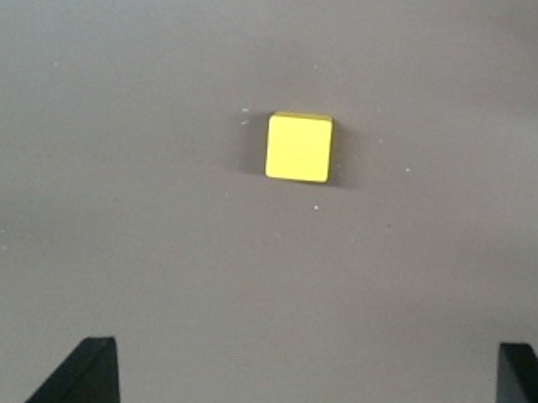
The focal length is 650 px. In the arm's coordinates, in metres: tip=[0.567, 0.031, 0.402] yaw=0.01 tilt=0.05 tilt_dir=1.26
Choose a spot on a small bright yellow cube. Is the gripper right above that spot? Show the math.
Small bright yellow cube: pixel (298, 137)
Where the gripper would land: (333, 159)
Offset right in the picture ≈ -0.026 m
Offset up in the picture ≈ 0.024 m
Picture right, in the arm's axes = (cos(yaw), sin(yaw)) = (cos(0.01), sin(0.01)) = (1.000, 0.010)
Picture up, in the arm's axes = (-sin(yaw), cos(yaw)) = (-0.010, 1.000)
Move = offset right * picture right + offset up * picture up = -0.026 * (1.000, 0.010) + 0.024 * (-0.010, 1.000) = (-0.026, 0.024) m
New position = tip + move = (0.567, 0.031) + (-0.026, 0.024) = (0.541, 0.055) m
Length of the move = sqrt((-0.026)^2 + 0.024^2) = 0.035 m
Lined up (within 0.02 m)? 0.035 >= 0.02, so no
